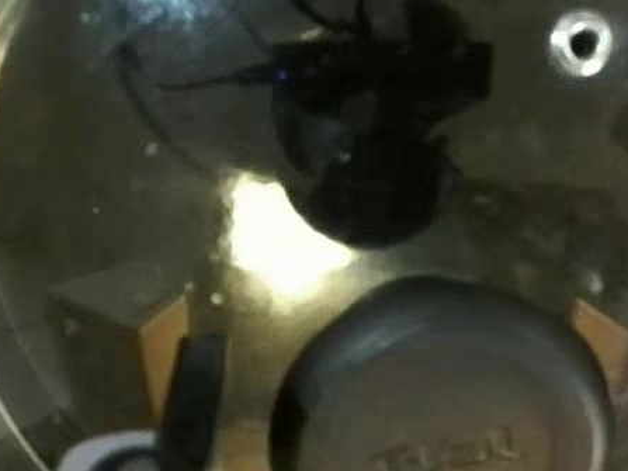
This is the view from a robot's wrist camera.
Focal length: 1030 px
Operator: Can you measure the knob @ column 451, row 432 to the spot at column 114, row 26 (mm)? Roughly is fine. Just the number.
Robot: 110
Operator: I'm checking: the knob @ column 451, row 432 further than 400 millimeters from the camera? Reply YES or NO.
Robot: NO
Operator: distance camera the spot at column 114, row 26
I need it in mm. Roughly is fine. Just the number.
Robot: 211
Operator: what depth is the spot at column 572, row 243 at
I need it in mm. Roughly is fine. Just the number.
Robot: 233
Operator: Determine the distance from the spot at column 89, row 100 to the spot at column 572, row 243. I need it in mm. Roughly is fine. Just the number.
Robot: 111
